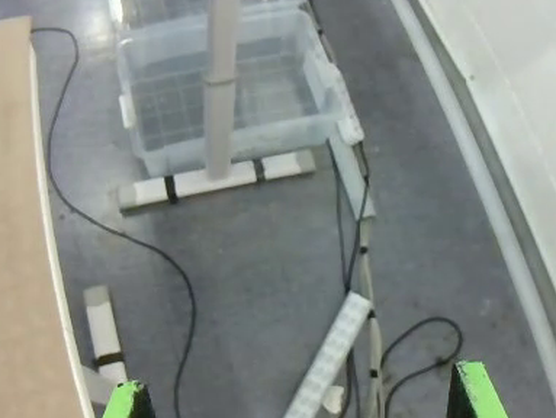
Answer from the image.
Is it the case that pixel x=174, y=160 lies farther from the camera than pixel x=388, y=134? Write 1 for yes and 0 for no. -> 0
Give me the range from the camera to pixel x=431, y=382. In m, please. -> 1.192
Is the camera closer to pixel x=5, y=96 than to pixel x=150, y=338? Write 1 for yes and 0 for no. -> 1
Give me the range from the camera to pixel x=129, y=54. In m, please. -> 1.310
